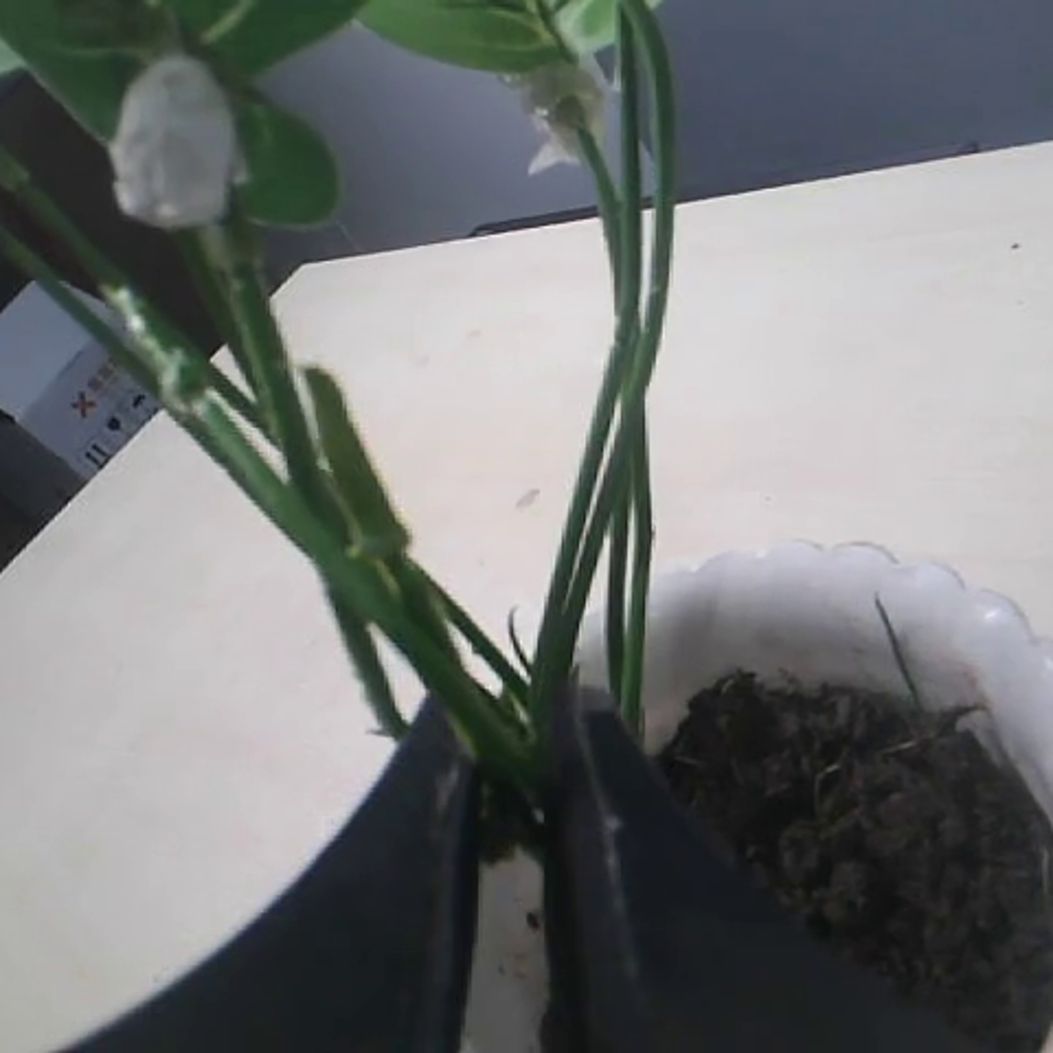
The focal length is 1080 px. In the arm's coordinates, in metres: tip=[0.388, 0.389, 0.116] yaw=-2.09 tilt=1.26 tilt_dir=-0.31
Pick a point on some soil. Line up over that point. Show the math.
Soil: at (878, 845)
Spot straight below the gripper: below the image
Error right in the image ~ 0.020 m
Error up in the image ~ 0.022 m
Image right, in the arm's axes = (cos(yaw), sin(yaw)) = (cos(-2.09), sin(-2.09)) = (-0.496, -0.868)
Image up, in the arm's axes = (-sin(yaw), cos(yaw)) = (0.868, -0.496)
Move = error right * image right + error up * image up = 0.020 * (-0.496, -0.868) + 0.022 * (0.868, -0.496) = (0.009, -0.028) m
New position = tip + move = (0.388, 0.389) + (0.009, -0.028) = (0.397, 0.361) m
Length of the move = sqrt(0.009**2 + (-0.028)**2) = 0.029 m
Lined up before moving (within 0.02 m)? 0.029 >= 0.02, so no
